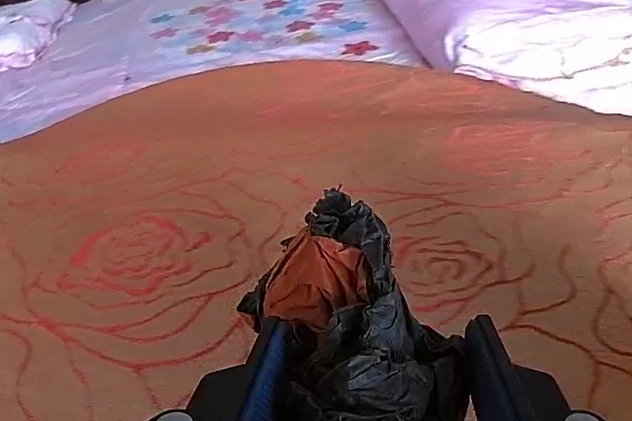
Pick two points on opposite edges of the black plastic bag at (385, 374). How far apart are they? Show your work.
Actual span ≈ 3.9 cm
Edges: (290, 359), (466, 388)
Apparent span = √((466 - 290)² + (388 - 359)²) = 178 px
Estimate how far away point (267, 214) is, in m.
0.26
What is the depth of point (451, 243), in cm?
25.0
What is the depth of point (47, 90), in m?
0.69
